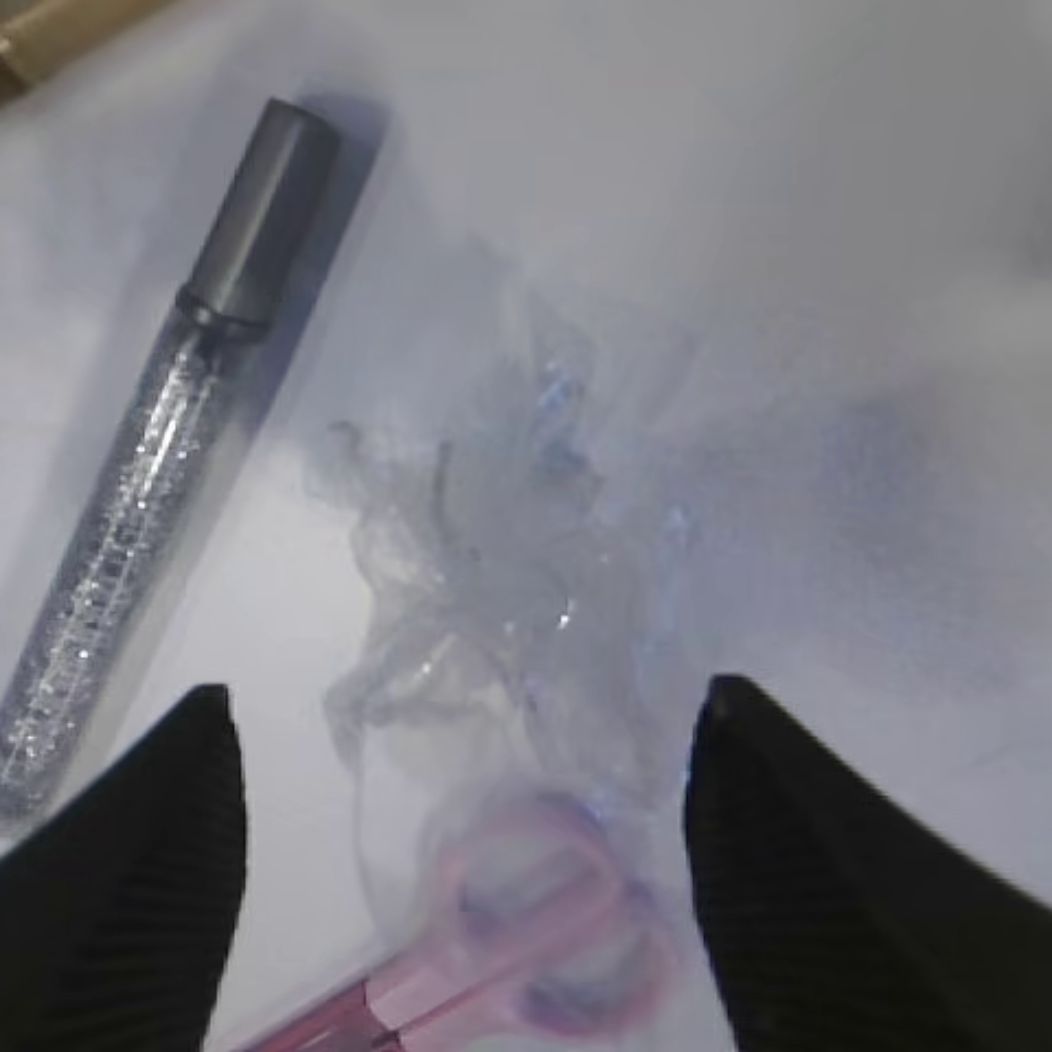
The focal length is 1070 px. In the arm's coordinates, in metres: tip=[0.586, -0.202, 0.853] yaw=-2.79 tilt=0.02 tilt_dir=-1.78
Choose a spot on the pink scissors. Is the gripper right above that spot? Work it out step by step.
Pink scissors: at (531, 954)
Spot straight below the gripper: (450, 495)
Error right in the image ≈ 0.014 m
Error up in the image ≈ -0.086 m
Image right, in the arm's axes = (cos(yaw), sin(yaw)) = (cos(-2.79), sin(-2.79)) = (-0.939, -0.344)
Image up, in the arm's axes = (-sin(yaw), cos(yaw)) = (0.344, -0.939)
Move = error right · image right + error up · image up = 0.014 · (-0.939, -0.344) + (-0.086) · (0.344, -0.939) = (-0.043, 0.076) m
Target = tip + move = (0.586, -0.202) + (-0.043, 0.076) = (0.543, -0.126) m
Distance to move = √((-0.043)² + 0.076²) = 0.087 m
Lined up (within 0.02 m)? 0.087 ≥ 0.02, so no
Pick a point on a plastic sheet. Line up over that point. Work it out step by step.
Plastic sheet: at (500, 568)
Spot straight below the gripper: (450, 495)
Error right in the image ≈ 0.008 m
Error up in the image ≈ -0.013 m
Image right, in the arm's axes = (cos(yaw), sin(yaw)) = (cos(-2.79), sin(-2.79)) = (-0.939, -0.344)
Image up, in the arm's axes = (-sin(yaw), cos(yaw)) = (0.344, -0.939)
Move = error right · image right + error up · image up = 0.008 · (-0.939, -0.344) + (-0.013) · (0.344, -0.939) = (-0.012, 0.009) m
Target = tip + move = (0.586, -0.202) + (-0.012, 0.009) = (0.574, -0.193) m
Distance to move = √((-0.012)² + 0.009²) = 0.015 m
Lined up before moving (within 0.02 m)? 0.015 < 0.02, so yes
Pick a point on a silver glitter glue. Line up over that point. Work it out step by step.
Silver glitter glue: at (150, 492)
Spot straight below the gripper: (450, 495)
Error right in the image ≈ -0.046 m
Error up in the image ≈ 0.006 m
Image right, in the arm's axes = (cos(yaw), sin(yaw)) = (cos(-2.79), sin(-2.79)) = (-0.939, -0.344)
Image up, in the arm's axes = (-sin(yaw), cos(yaw)) = (0.344, -0.939)
Move = error right · image right + error up · image up = -0.046 · (-0.939, -0.344) + 0.006 · (0.344, -0.939) = (0.045, 0.010) m
Target = tip + move = (0.586, -0.202) + (0.045, 0.010) = (0.631, -0.192) m
Distance to move = √(0.045² + 0.010²) = 0.046 m
Lined up before moving (within 0.02 m)? 0.046 ≥ 0.02, so no
